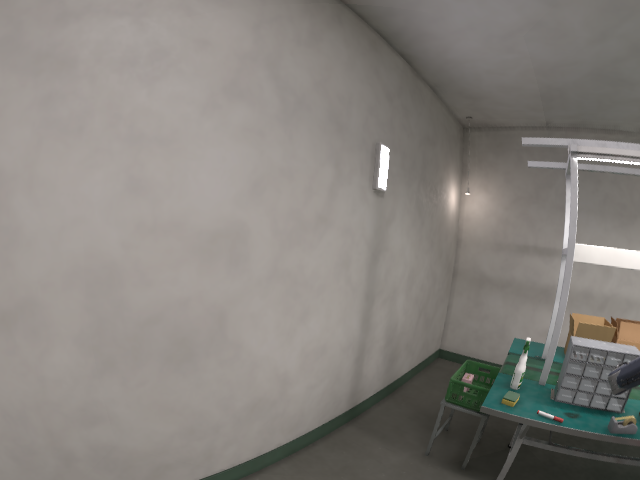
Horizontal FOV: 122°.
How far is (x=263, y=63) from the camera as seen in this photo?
118.1 cm

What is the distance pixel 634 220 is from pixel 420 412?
2.94 m

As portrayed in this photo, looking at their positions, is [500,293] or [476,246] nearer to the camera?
[500,293]

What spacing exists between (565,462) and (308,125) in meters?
2.83

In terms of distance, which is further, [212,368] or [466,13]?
[466,13]

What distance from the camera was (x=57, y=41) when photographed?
0.56 meters

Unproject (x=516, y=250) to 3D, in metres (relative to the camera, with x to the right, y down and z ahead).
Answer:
(2.182, 0.117, 2.854)

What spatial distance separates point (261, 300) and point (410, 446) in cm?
152.6

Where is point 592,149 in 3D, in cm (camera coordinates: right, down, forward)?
(138.8, -46.1, 103.9)

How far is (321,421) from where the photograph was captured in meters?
1.78

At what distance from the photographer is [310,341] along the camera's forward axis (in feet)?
5.28

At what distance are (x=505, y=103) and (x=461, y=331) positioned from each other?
260.5cm

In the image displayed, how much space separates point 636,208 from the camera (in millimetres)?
1869

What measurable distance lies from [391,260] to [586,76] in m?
2.27

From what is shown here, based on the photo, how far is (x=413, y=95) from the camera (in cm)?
224.0

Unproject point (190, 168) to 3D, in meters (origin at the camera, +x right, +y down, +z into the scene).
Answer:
(-0.478, -0.264, 1.021)

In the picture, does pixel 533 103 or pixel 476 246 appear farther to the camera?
pixel 476 246

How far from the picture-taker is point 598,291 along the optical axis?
2.16m

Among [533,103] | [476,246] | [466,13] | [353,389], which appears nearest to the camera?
[466,13]

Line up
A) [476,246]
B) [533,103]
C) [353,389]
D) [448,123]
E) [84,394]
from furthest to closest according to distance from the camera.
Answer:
1. [476,246]
2. [448,123]
3. [533,103]
4. [353,389]
5. [84,394]

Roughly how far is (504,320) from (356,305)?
7.087ft

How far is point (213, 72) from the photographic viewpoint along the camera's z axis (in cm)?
101.8

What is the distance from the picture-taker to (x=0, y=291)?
0.54m
